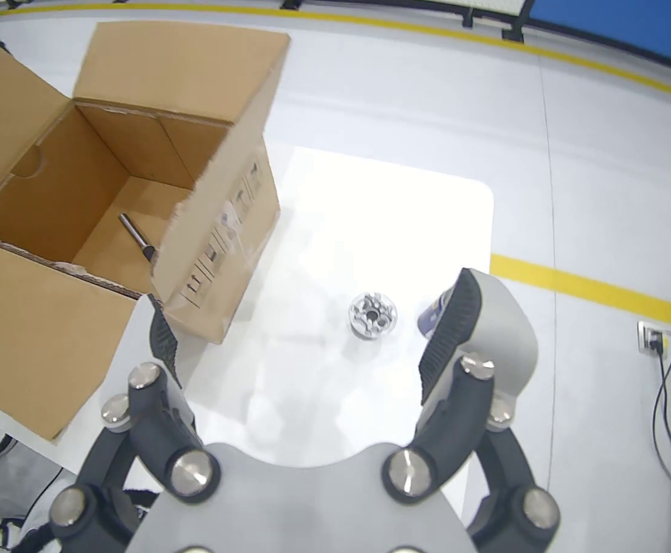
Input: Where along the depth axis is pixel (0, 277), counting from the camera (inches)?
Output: 10.0 inches
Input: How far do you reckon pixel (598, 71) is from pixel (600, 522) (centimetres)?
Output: 229.3 centimetres
